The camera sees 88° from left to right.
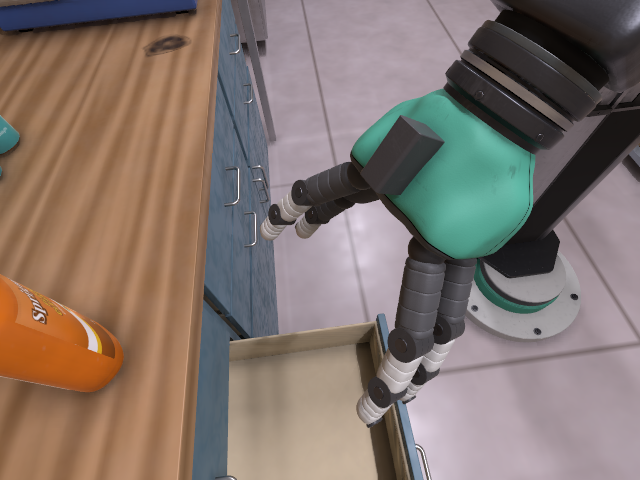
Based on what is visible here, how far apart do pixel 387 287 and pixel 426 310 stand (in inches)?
47.35

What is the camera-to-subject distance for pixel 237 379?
0.693m

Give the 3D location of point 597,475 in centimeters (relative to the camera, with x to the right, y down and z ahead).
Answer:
(82.8, 70.3, 98.9)

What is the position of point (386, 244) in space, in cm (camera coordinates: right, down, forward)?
(28.8, 2.0, 143.7)

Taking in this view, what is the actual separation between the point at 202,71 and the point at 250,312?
1.727ft

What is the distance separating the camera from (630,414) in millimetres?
1065

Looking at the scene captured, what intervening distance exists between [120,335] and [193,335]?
82 mm

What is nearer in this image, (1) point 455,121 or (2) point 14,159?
(1) point 455,121

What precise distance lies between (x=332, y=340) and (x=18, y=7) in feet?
3.207

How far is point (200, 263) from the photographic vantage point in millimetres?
442

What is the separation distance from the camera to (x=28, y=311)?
0.832 ft

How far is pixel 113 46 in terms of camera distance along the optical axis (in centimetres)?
71.5

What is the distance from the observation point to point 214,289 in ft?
1.754

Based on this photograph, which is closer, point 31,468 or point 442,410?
point 31,468

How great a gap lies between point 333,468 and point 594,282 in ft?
4.218

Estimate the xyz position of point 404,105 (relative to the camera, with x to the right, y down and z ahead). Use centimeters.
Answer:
(4.5, -7.1, 17.6)

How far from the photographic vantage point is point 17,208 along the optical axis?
489 millimetres

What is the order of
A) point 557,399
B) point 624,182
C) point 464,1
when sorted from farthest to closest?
point 464,1 → point 624,182 → point 557,399

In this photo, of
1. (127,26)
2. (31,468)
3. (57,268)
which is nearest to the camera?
(31,468)

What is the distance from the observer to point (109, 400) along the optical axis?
1.133 feet

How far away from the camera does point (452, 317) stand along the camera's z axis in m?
0.189

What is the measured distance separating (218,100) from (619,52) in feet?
2.476

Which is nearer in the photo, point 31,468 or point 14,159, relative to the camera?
point 31,468
